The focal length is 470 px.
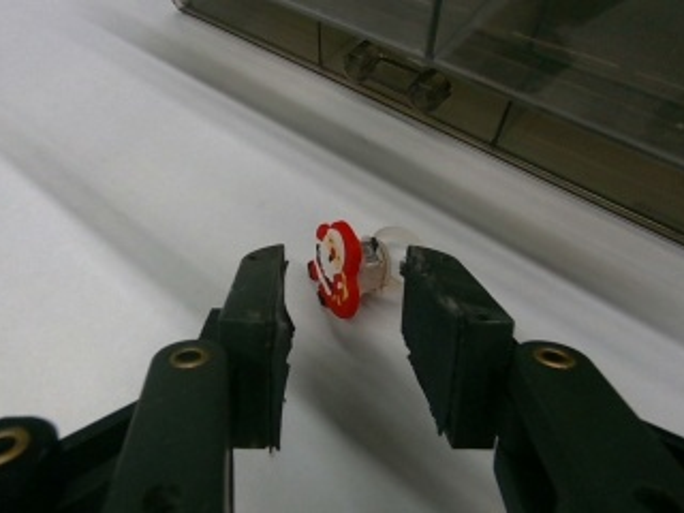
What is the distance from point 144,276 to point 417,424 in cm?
8.5

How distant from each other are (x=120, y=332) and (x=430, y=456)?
0.09 m

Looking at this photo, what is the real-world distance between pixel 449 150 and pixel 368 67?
0.04 metres

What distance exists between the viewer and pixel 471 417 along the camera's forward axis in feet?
0.25

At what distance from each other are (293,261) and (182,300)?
0.109 ft

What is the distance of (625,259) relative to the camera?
135 mm

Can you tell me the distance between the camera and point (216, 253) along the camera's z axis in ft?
0.45

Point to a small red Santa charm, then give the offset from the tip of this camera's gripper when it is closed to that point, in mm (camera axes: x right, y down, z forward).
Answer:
(340, 266), offset (-1, -4, -2)

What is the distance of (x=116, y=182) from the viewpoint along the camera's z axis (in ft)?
0.49

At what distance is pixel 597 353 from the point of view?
0.12 metres

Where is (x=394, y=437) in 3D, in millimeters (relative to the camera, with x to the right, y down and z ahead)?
(12, 42, 109)

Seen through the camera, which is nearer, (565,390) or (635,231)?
(565,390)

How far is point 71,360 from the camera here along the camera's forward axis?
11.8cm

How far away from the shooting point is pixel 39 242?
0.451 feet

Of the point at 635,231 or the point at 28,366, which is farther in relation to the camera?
the point at 635,231

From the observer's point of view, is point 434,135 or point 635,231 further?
point 434,135

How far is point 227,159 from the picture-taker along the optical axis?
0.511 feet

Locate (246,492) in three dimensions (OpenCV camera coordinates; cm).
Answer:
(-2.1, 5.3, 10.2)
